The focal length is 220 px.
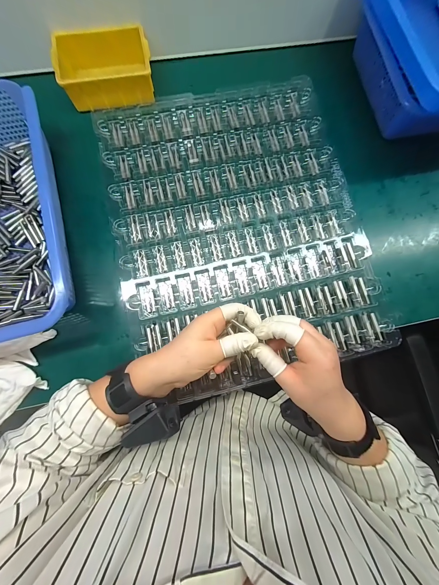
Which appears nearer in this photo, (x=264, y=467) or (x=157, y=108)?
(x=264, y=467)

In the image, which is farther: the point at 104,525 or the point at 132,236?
the point at 132,236

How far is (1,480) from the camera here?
21.4cm

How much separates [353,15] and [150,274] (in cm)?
58.5

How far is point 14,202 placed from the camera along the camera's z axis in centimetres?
34.5

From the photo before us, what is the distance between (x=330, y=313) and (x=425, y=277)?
18.3cm

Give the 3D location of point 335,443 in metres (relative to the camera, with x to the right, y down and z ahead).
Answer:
(0.130, 0.170, 0.243)

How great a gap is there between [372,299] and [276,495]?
29.4 centimetres

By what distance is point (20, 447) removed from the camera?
23.0 cm

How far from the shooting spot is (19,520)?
182mm

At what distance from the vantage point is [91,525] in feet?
0.631

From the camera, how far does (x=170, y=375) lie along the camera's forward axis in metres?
0.224

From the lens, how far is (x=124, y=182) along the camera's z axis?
1.179ft

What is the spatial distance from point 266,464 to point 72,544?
202 mm

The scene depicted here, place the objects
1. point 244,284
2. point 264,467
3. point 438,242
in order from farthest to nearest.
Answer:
point 438,242
point 244,284
point 264,467

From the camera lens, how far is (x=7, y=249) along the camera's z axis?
33.6 cm

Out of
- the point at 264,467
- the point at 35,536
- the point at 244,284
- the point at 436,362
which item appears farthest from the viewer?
the point at 436,362

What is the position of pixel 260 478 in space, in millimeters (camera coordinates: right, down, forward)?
(47, 214, 249)

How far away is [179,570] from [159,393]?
0.133 metres

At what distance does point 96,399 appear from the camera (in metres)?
0.242

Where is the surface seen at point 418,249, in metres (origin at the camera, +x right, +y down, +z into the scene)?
(0.345, -0.074, 0.374)

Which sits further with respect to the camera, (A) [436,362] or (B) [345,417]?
(A) [436,362]

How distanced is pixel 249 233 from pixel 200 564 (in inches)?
14.64
